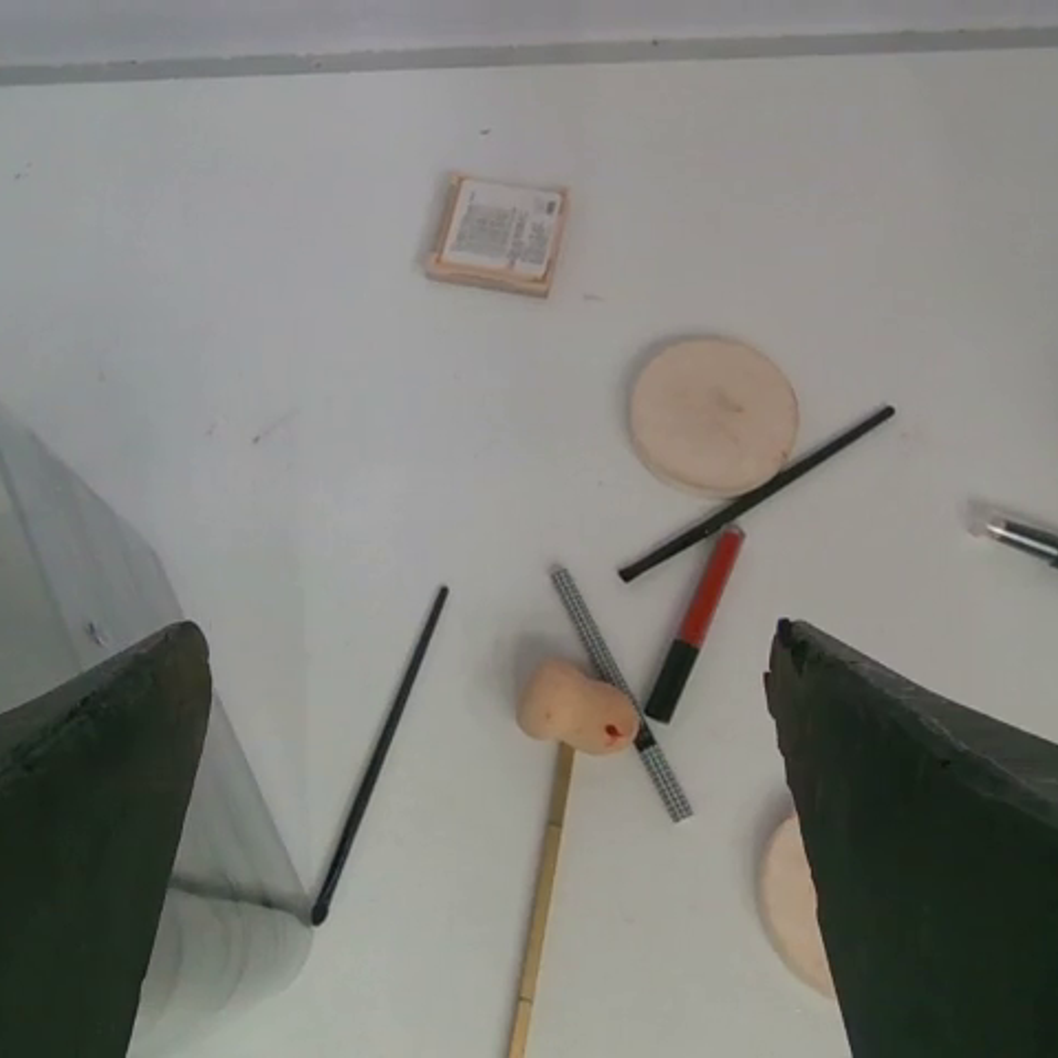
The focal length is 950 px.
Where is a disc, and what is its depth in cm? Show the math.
Location: (715, 397)
Edges: (631, 417), (796, 417)
Size in pixels = 796 - 631 = 165 px
Real size ≈ 8.6 cm
Distance = focal length * real size / size in pixels = 950 * 8.6 / 165 = 49.5 cm
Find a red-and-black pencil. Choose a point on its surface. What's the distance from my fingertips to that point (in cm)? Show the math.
Where the fingertips would meet: at (486, 646), depth ≈ 14.9 cm
Red-and-black pencil: at (702, 607), depth ≈ 45.6 cm
Ahead = object depth - fingertip depth = 45.6 - 14.9 = 30.7 cm
Right of the fingertips ≈ 10.1 cm
Down from the fingertips ≈ 1.8 cm
Total distance = sqrt(ahead^2 + right^2 + down^2) = sqrt(30.7^2 + 10.1^2 + 1.8^2) = 32.4 cm
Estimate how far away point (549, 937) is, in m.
0.41
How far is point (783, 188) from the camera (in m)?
0.56
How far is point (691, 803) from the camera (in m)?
0.43
